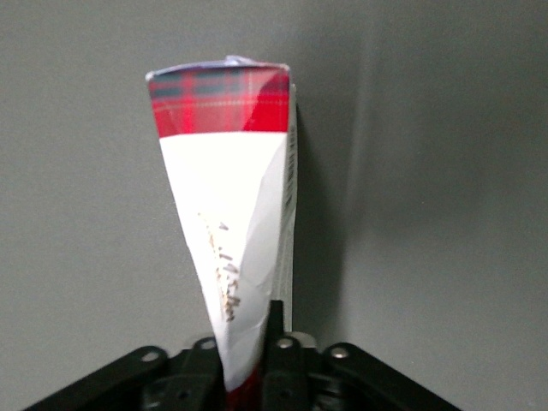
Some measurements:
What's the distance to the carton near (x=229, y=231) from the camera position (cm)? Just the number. 10.0
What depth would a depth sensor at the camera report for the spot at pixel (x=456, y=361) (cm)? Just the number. 20.9
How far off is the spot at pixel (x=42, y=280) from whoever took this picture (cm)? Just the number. 23.0
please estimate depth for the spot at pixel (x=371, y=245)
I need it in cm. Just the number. 19.9
